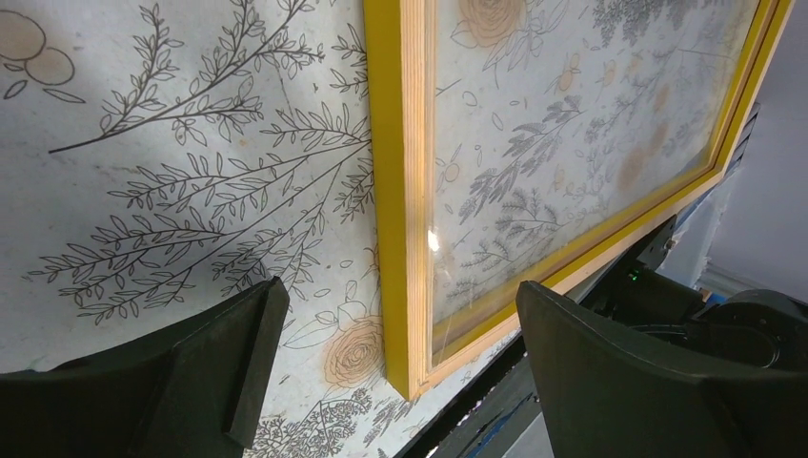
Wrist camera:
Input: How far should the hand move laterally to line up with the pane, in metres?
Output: 0.101 metres to the right
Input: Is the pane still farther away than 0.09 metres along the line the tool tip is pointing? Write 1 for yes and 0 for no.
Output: 1
